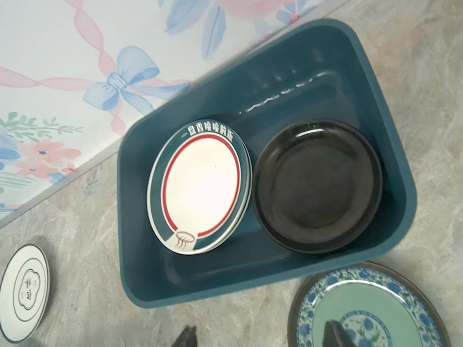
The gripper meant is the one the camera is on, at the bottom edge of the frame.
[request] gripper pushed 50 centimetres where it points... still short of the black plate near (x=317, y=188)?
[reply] No.
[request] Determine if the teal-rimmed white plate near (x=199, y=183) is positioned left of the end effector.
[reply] Yes.
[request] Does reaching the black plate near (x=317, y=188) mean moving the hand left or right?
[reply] Right, judging by the image.
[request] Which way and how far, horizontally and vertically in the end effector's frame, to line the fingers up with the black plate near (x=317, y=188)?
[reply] The in-plane displacement from the gripper axis to the black plate near (x=317, y=188) amounts to 6.7 centimetres right and 4.1 centimetres down.
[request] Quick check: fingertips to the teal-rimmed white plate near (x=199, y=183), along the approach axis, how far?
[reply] 27.7 centimetres or so.
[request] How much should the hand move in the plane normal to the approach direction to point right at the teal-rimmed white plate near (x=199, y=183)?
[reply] It's 8.9 centimetres left and 6.4 centimetres down in the gripper's frame.
